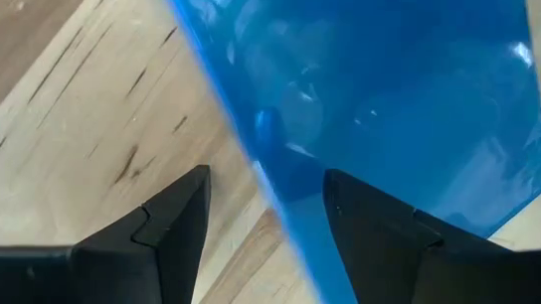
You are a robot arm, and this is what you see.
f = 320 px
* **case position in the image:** (371, 66)
